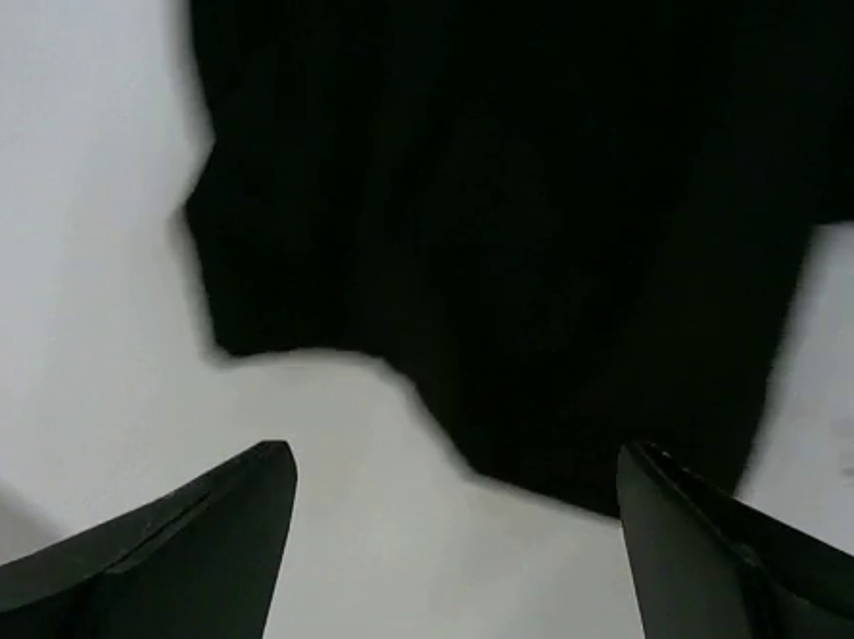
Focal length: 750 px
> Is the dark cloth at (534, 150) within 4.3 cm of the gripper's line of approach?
yes
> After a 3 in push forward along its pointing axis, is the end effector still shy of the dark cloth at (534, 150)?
yes
